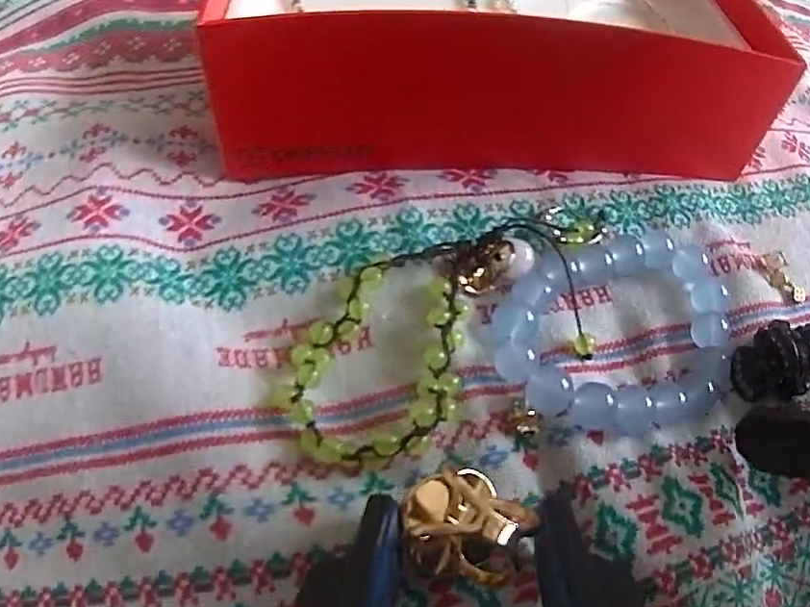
Guess how far the patterned bedspread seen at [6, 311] is from the lens. Report lengths in cm. Roughly is fine. Reply in plain English.
Answer:
The patterned bedspread is at a depth of 12 cm.
How far is the gold charm seen at [454, 523] from me, looking through this camera? Report lengths in cm. Roughly is fine. Reply in plain English.
Answer:
From the lens, the gold charm seen at [454, 523] is about 12 cm away.
